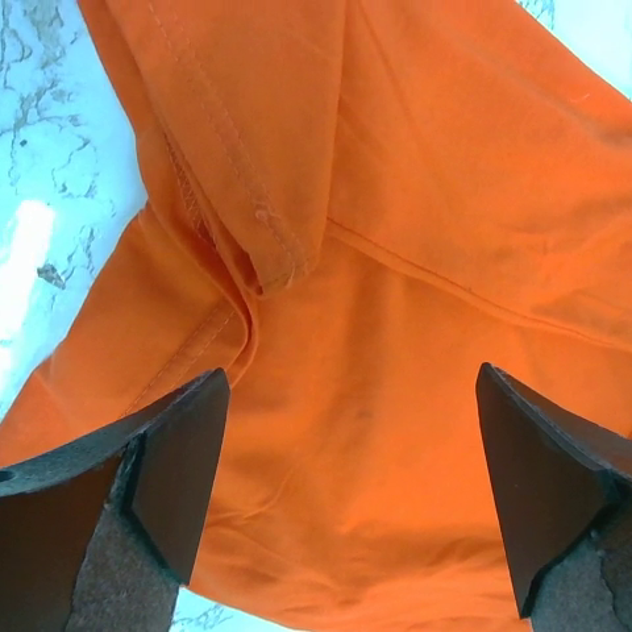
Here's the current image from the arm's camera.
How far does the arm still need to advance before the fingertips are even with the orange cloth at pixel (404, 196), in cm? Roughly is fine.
Looks like 10 centimetres.
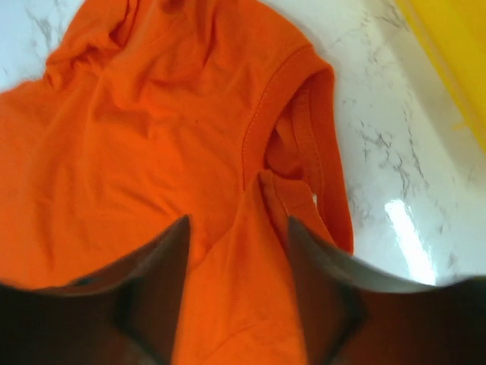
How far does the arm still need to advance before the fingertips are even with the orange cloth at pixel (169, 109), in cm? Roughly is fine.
Looks like 11 centimetres.
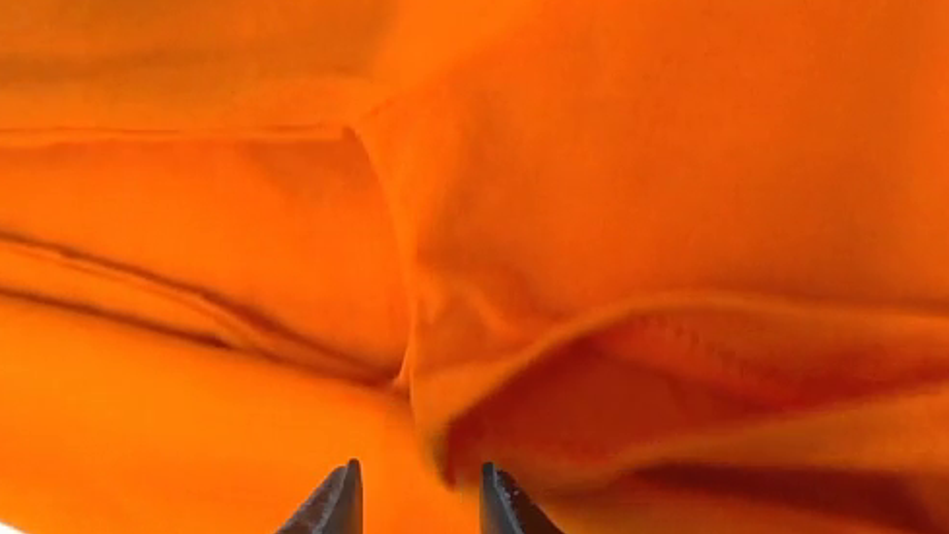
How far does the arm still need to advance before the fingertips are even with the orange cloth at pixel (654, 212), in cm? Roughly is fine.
Looks like 4 centimetres.
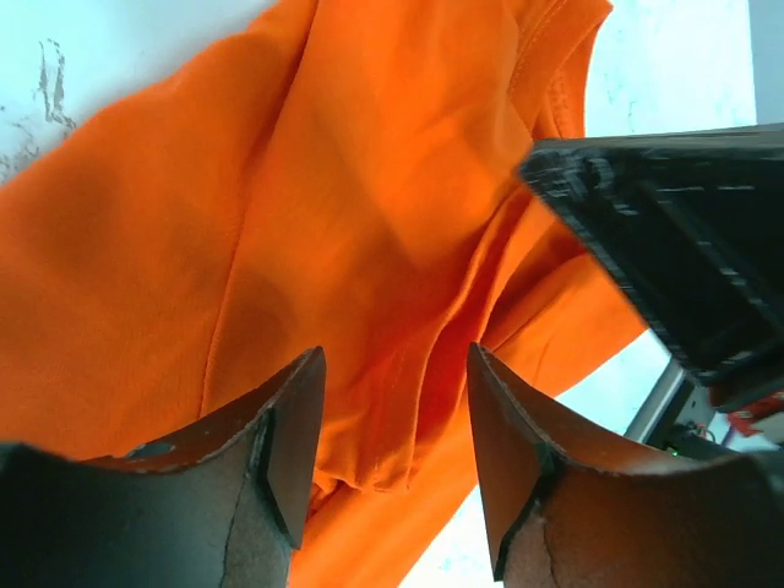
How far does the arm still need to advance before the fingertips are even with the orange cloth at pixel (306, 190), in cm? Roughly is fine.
Looks like 3 centimetres.
